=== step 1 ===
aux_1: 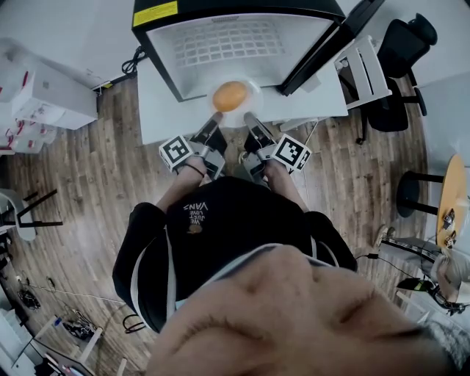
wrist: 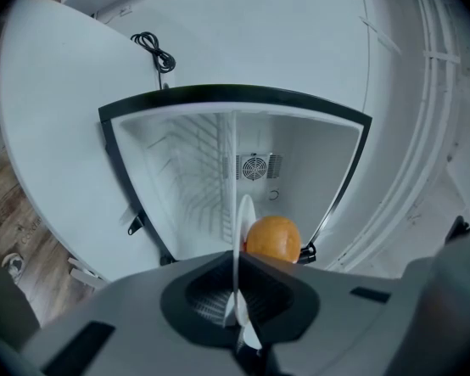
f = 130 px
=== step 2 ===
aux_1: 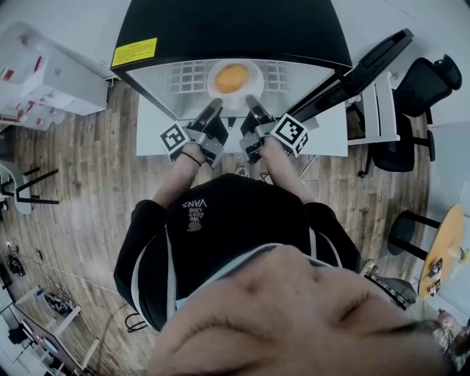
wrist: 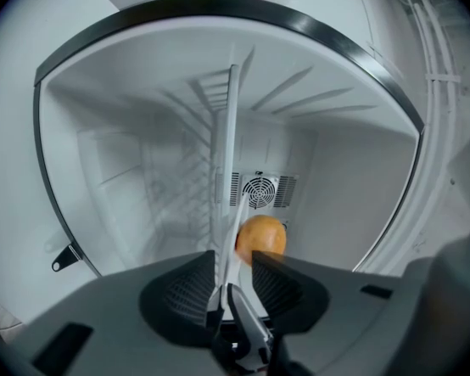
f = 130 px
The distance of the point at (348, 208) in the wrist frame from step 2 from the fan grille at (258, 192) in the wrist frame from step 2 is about 19 cm.
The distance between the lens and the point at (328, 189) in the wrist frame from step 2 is 24 cm.
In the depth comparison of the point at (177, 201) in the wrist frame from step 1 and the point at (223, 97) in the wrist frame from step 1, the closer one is the point at (223, 97) in the wrist frame from step 1.
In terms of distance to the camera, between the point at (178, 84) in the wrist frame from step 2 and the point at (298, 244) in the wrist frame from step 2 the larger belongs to the point at (298, 244) in the wrist frame from step 2.
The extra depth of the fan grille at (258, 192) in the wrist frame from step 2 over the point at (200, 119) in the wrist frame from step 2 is 7 cm.
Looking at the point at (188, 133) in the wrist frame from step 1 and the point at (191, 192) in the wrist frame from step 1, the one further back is the point at (191, 192) in the wrist frame from step 1.
